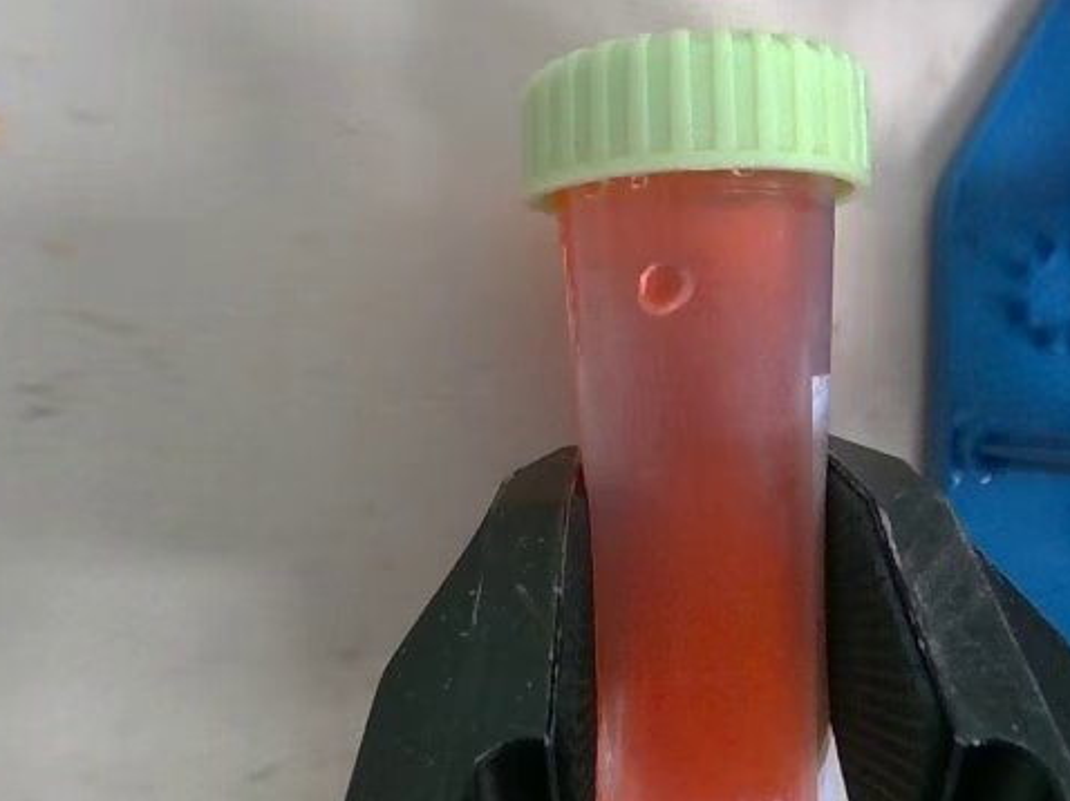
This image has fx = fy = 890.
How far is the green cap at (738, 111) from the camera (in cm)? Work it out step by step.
True span ≈ 3.1 cm
Edge pixels: (525, 118), (865, 108)
Span in the image = √((865 − 525)² + (118 − 108)²) = 340 px
Distance = focal length × true span / span in the image = 890 × 3.1 / 340 = 8.1 cm
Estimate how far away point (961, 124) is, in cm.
12.4
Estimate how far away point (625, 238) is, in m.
0.079
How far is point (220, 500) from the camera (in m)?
0.103
